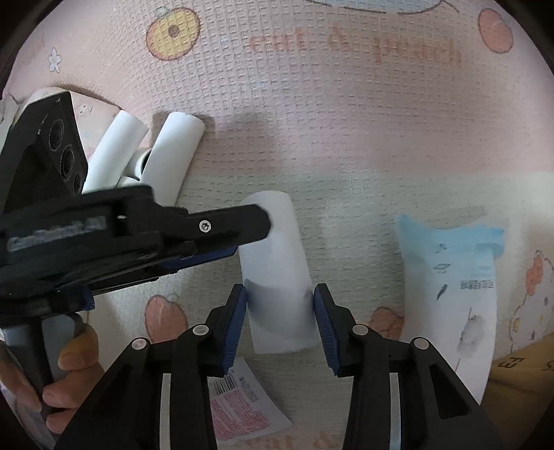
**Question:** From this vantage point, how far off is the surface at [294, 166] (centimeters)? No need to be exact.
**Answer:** Around 18 centimeters.

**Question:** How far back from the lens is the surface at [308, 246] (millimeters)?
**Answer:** Looks like 154 millimeters.

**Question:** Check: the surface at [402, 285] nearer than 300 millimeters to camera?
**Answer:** Yes

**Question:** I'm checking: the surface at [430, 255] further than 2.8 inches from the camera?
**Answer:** Yes

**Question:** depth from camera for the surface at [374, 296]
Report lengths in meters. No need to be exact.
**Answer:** It's about 0.13 meters away.

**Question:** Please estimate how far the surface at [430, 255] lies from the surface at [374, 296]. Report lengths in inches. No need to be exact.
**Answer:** Close to 2 inches.

